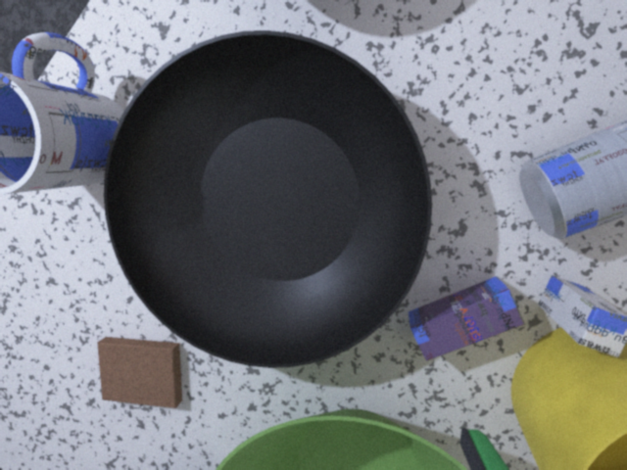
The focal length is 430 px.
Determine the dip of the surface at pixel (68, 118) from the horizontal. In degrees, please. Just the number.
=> 90
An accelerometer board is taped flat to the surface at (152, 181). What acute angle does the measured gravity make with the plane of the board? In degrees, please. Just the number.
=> 45
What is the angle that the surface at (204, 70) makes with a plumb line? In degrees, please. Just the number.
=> 32
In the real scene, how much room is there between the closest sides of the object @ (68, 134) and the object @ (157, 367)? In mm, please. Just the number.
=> 131
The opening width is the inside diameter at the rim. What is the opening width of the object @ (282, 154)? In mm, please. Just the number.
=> 207
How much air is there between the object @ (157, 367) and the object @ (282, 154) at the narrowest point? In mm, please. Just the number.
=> 54
